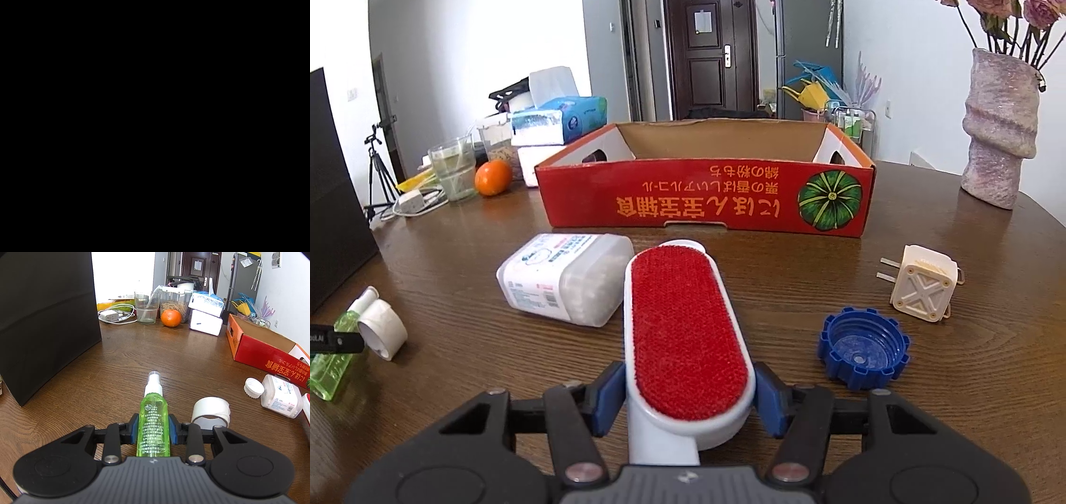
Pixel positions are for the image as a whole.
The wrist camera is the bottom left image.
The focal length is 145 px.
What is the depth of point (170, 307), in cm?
45.6
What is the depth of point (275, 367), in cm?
26.4
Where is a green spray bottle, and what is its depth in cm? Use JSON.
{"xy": [154, 422], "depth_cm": 11.6}
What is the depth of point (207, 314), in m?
0.38
